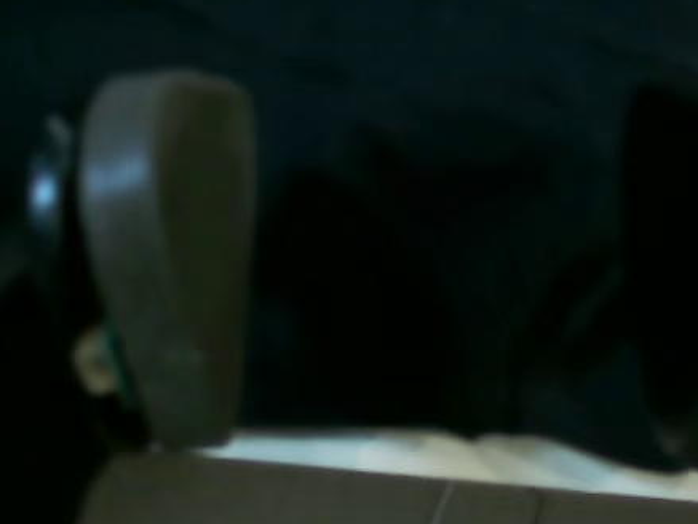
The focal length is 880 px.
Let me know the depth of pixel [219, 40]. (Unit: centimeters) A rough figure will do. Format: JSON
Answer:
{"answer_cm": 13}
Pixel [356, 484] is less than 200 cm from camera, true? Format: JSON
Answer:
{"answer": true}
between pixel [144, 512] and pixel [285, 7] which is further from camera
Format: JSON
Answer:
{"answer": "pixel [144, 512]"}
